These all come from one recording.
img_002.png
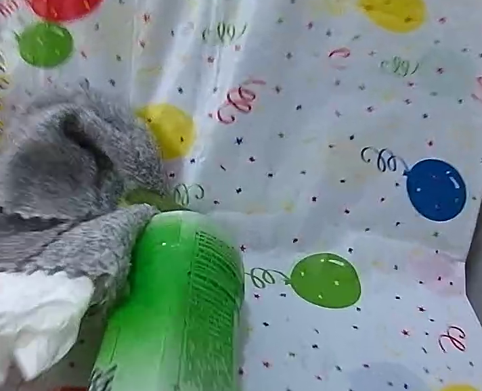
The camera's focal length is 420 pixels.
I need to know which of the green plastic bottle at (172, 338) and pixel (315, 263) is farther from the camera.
The farther one is pixel (315, 263).

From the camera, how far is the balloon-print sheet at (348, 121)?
Somewhere near 0.287 metres.

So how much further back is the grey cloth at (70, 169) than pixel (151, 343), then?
Around 0.102 metres deeper.

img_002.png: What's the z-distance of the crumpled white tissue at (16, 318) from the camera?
Close to 0.140 metres.

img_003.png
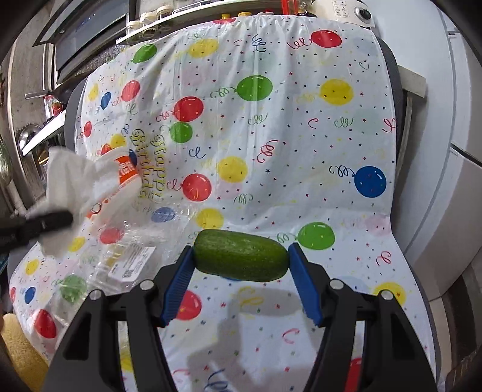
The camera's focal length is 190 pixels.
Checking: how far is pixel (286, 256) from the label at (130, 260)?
Roughly 0.172 metres in a straight line.

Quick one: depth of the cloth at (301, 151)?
About 0.237 metres.

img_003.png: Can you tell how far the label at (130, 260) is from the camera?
0.178 metres.

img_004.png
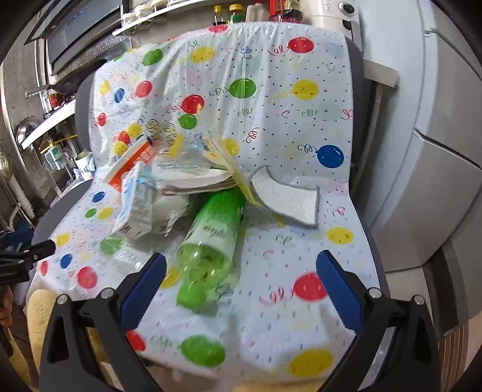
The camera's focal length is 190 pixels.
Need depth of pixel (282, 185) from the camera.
The camera is 0.360 metres from pixel (282, 185).

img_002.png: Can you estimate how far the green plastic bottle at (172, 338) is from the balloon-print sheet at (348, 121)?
Around 0.203 metres.

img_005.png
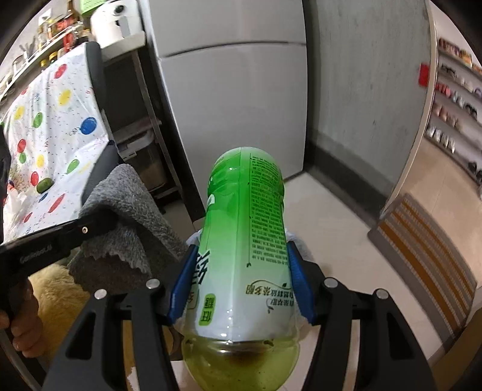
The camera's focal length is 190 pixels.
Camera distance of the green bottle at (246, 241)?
0.097 metres, roughly.

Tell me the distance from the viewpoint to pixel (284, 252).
Looks like 0.102 metres.

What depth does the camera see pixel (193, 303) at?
About 0.081 metres from the camera.

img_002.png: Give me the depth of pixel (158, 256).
It's about 0.184 metres away.

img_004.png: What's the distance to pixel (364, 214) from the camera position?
Estimated at 0.548 metres.

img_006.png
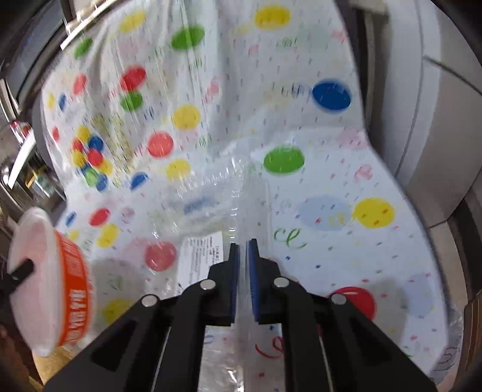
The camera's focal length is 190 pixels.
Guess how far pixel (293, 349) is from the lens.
Roughly 0.043 metres from the viewpoint.

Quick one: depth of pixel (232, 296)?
It's roughly 0.074 metres from the lens.

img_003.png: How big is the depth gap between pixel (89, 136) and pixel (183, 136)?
Just about 0.042 metres.

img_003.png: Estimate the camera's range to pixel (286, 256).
Maybe 0.111 metres.

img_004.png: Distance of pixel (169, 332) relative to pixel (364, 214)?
Around 0.652 metres.

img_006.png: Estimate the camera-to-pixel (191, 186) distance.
It's roughly 0.246 metres from the lens.

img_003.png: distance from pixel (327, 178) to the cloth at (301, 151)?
It's about 0.052 metres.

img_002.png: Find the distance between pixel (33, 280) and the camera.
It's about 0.159 metres away.

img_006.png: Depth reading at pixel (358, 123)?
Maybe 0.204 metres.

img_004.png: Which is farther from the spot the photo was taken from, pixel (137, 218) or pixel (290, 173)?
Pixel (290, 173) is further.

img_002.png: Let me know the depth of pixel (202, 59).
Pixel (202, 59) sits about 0.274 metres away.

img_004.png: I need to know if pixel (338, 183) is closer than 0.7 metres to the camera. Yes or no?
yes

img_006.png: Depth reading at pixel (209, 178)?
It's roughly 0.249 metres from the lens.

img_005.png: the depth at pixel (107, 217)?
About 0.130 metres.

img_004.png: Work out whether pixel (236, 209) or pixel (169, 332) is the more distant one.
That would be pixel (236, 209).

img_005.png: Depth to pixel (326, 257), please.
It's about 0.578 metres away.

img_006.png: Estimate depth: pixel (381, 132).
0.378 metres from the camera.

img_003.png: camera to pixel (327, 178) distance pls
Looks like 0.237 metres.

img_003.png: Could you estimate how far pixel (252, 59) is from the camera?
Roughly 0.218 metres from the viewpoint.

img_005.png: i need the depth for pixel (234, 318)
The depth is 0.068 metres.

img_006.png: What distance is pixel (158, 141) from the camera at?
About 0.266 metres from the camera.

